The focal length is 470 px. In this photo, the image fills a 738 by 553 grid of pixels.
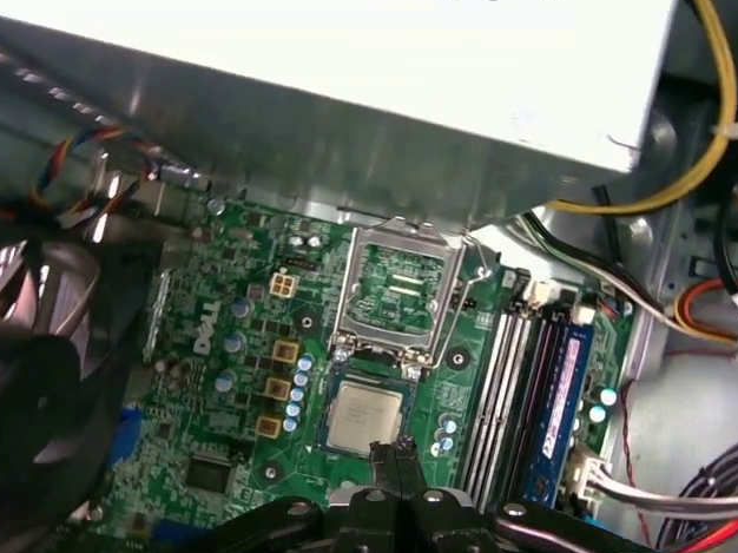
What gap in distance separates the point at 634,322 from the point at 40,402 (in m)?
0.253

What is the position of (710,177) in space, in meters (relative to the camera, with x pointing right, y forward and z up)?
(0.166, 0.225, 0.048)

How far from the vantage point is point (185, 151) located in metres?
0.175

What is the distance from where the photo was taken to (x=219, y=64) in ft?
0.273

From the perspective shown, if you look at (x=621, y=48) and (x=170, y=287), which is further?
(x=170, y=287)

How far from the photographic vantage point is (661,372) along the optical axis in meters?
0.241

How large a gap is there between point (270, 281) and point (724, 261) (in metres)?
0.181

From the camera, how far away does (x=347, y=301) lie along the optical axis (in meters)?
0.220

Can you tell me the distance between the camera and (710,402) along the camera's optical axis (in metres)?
0.241

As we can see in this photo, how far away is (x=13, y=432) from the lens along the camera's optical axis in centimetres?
11.8

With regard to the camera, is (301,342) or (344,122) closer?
(344,122)

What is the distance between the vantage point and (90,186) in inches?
7.10

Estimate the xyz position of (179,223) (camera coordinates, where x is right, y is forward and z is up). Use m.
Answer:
(-0.088, 0.215, 0.025)

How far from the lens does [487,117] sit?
0.276 feet

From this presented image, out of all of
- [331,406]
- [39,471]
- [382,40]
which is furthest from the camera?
[331,406]

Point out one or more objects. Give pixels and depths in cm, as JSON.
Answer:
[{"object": "fan", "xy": [38, 369], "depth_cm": 12.3}, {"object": "green motherboard", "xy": [228, 347], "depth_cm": 22.0}, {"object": "cpu", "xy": [366, 417], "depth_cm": 22.0}, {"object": "metal power supply box", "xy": [346, 87], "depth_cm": 8.4}]

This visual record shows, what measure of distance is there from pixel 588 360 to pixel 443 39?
157mm

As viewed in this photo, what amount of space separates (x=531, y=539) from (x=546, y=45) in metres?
0.098
